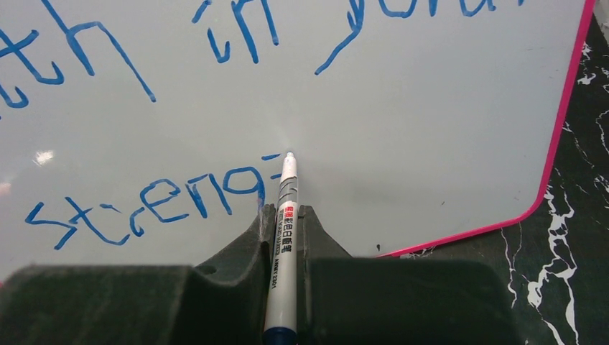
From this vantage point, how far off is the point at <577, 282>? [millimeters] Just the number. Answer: 262
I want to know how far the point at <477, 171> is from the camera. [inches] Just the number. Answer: 9.0
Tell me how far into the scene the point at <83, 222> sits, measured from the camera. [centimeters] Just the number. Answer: 20.2
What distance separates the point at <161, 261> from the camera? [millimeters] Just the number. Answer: 227
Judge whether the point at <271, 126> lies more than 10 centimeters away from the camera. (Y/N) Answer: Y
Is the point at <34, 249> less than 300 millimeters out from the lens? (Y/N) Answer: Y
